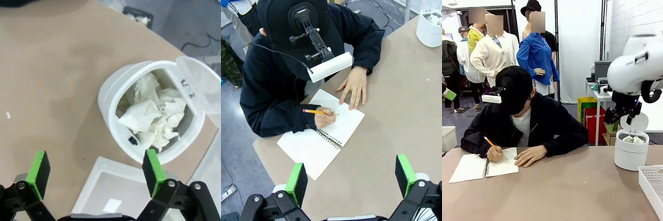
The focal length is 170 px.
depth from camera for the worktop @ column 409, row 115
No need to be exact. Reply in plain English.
The worktop @ column 409, row 115 sits about 549 millimeters away.
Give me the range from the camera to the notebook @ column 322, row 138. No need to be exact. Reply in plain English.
Estimated at 582 millimeters.
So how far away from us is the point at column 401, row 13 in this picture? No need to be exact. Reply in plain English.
It's about 1936 millimeters away.
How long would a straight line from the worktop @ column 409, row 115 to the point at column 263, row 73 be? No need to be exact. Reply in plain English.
541 millimeters
